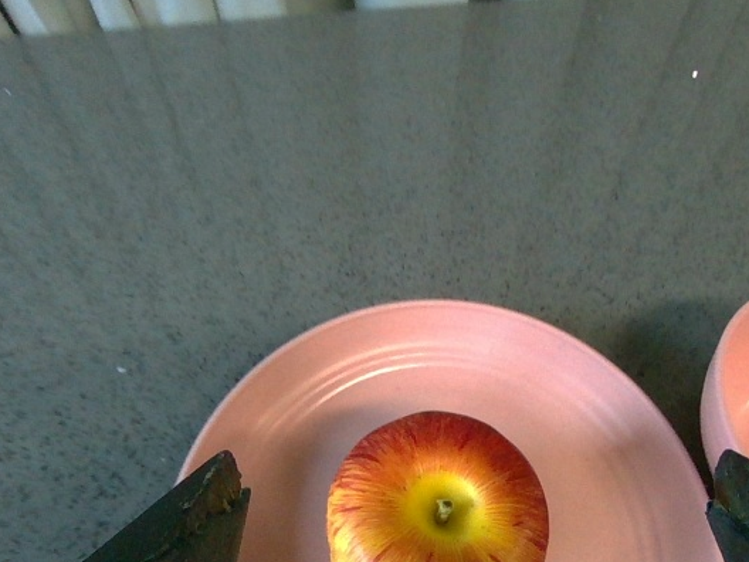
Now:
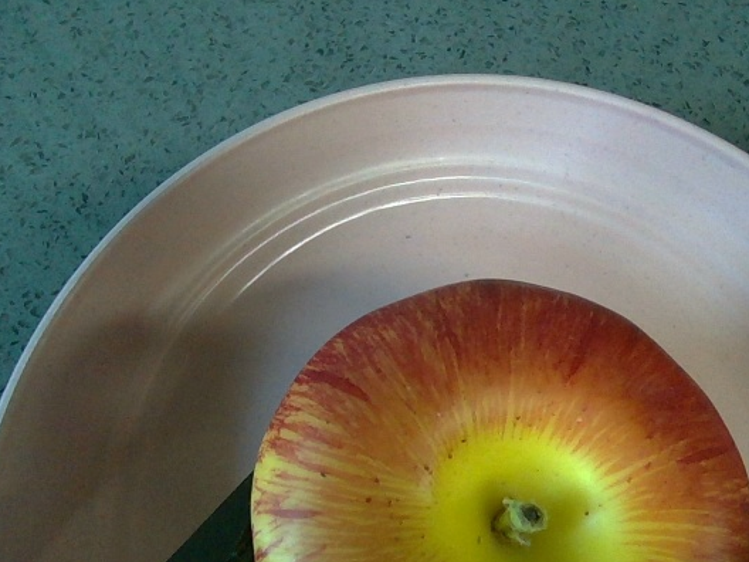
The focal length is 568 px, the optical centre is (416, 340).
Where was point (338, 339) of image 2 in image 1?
[364, 440]
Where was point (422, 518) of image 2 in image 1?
[402, 505]
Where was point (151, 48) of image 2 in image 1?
[245, 271]
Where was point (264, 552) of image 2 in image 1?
[339, 527]
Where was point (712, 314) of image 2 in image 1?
[574, 433]
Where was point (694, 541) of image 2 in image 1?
[513, 510]
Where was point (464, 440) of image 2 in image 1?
[419, 477]
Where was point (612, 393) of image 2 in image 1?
[482, 457]
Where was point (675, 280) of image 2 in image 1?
[553, 413]
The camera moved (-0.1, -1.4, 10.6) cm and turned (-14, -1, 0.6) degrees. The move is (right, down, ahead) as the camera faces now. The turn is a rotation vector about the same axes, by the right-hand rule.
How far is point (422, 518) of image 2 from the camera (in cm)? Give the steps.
Same point in image 1: (402, 505)
Lens distortion: small
Corrected for the turn = (402, 505) rotated by (14, 1, -0.6) degrees = (413, 362)
Parallax in y = 362 - 518 = -156 px
Pixels from centre = 362 - 340 = 22 px
Depth = (focal length * move down - pixels from centre * move ahead) / parallax = (568 * (-1.4) - 22 * 10.6) / (-156) = (-795.2 - 233.2) / (-156) = -1028.4 / (-156) = 6.6 cm
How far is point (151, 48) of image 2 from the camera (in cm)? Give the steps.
Same point in image 1: (245, 271)
Lens distortion: small
Corrected for the turn = (245, 271) rotated by (14, 1, -0.6) degrees = (244, 126)
Parallax in x = 244 - 151 = 93 px
Pixels from centre = 244 - 416 = -172 px
Depth = (focal length * move right - pixels from centre * move ahead) / parallax = (568 * (-0.1) - (-172) * 10.6) / 93 = (-56.8 - (-1823.2)) / 93 = 1766.4 / 93 = 19.0 cm
